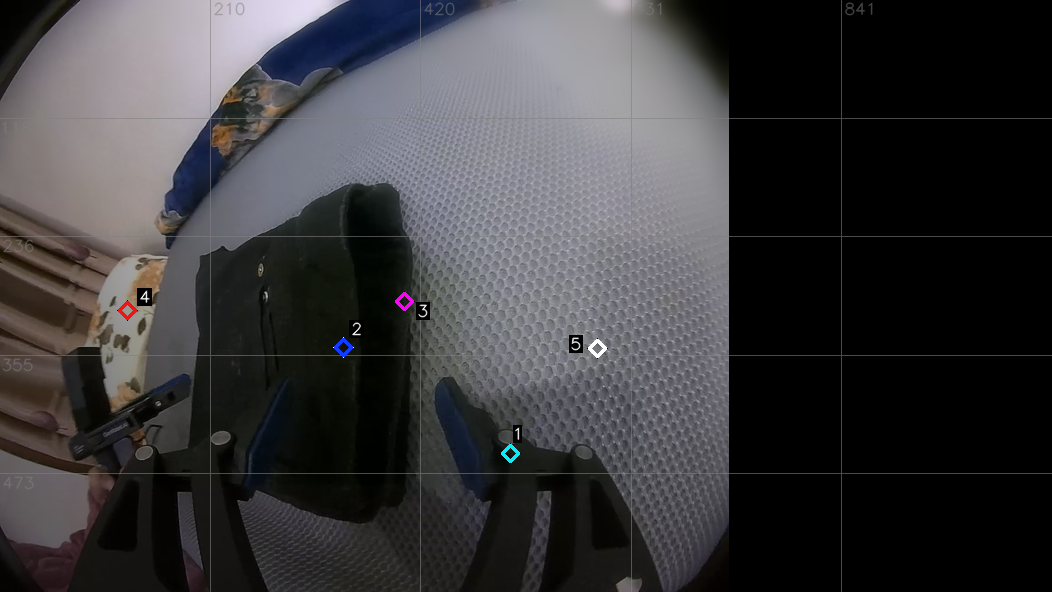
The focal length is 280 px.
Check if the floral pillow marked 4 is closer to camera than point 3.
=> no
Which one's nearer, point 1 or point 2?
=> point 1
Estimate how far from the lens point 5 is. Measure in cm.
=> 8.5 centimeters
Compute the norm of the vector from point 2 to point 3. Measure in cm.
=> 3.7 centimeters
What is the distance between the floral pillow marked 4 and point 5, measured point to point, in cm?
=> 96.2 centimeters
